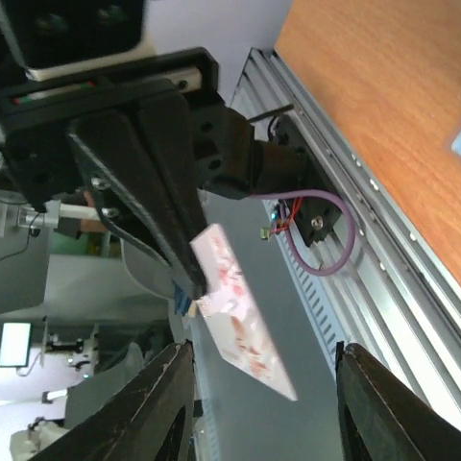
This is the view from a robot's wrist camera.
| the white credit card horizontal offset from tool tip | Left by 0.011 m |
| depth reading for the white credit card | 0.132 m |
